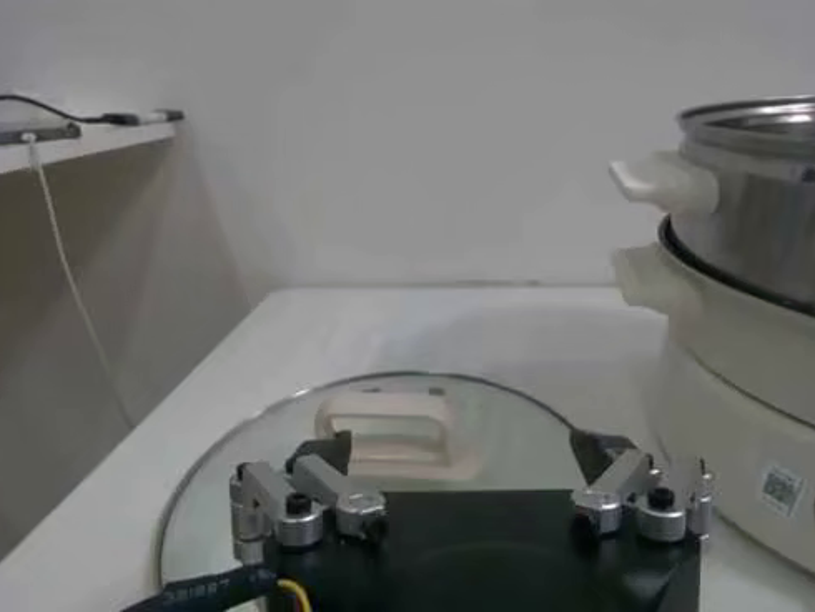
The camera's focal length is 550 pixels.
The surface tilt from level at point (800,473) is 86°.
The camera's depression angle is 24°.
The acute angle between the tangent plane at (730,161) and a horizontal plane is 87°.
